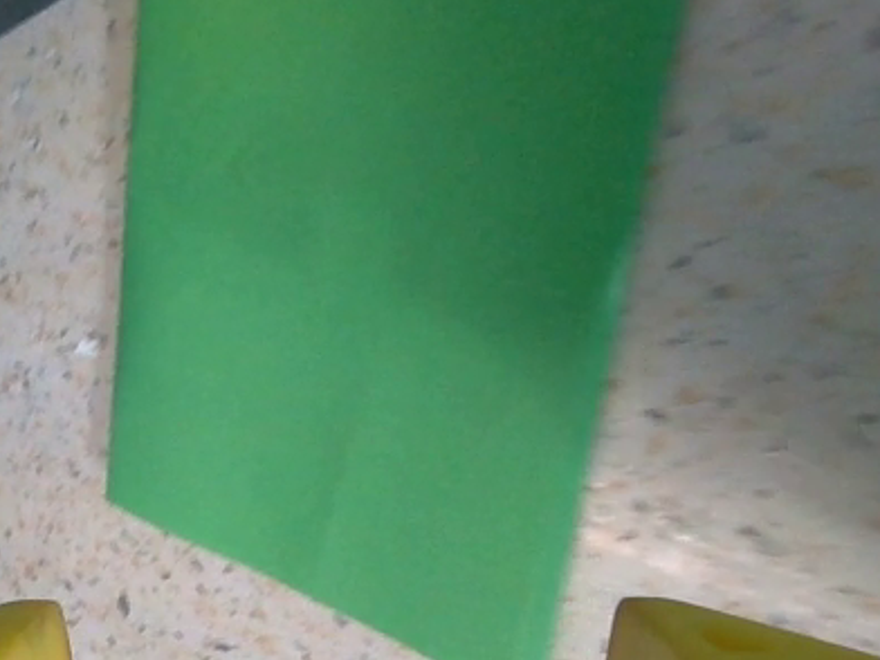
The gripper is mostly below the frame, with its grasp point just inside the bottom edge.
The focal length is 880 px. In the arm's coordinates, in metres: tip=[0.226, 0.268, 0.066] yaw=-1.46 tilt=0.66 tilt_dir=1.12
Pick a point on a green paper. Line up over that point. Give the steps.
Green paper: pixel (414, 12)
Where the gripper would land: (530, 496)
Error right in the image ≈ -0.019 m
Error up in the image ≈ 0.076 m
Image right, in the arm's axes = (cos(yaw), sin(yaw)) = (cos(-1.46), sin(-1.46)) = (0.111, -0.994)
Image up, in the arm's axes = (-sin(yaw), cos(yaw)) = (0.994, 0.111)
Move = error right * image right + error up * image up = -0.019 * (0.111, -0.994) + 0.076 * (0.994, 0.111) = (0.073, 0.027) m
Goal = tip + move = (0.226, 0.268) + (0.073, 0.027) = (0.299, 0.295) m
Length of the move = sqrt(0.073^2 + 0.027^2) = 0.078 m
Already lined up (within 0.02 m)? 0.078 >= 0.02, so no
